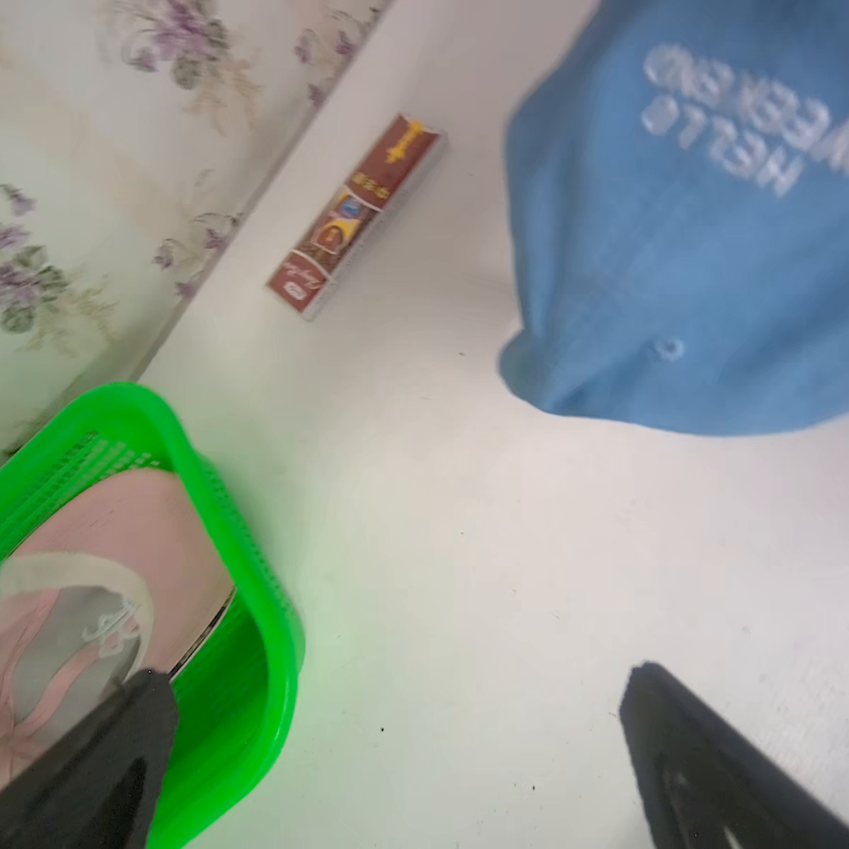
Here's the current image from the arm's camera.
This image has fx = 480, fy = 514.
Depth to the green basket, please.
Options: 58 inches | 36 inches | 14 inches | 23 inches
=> 14 inches
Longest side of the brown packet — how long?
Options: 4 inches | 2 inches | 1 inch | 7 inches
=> 7 inches
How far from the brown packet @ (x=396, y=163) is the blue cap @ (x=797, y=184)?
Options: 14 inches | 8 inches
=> 14 inches
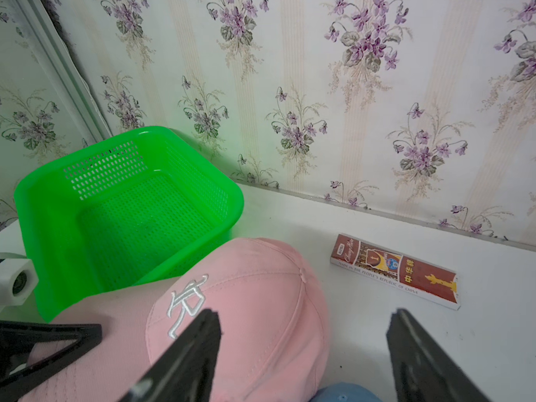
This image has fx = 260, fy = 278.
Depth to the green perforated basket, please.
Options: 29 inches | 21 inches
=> 21 inches
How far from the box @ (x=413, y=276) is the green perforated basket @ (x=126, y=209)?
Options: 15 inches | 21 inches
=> 21 inches
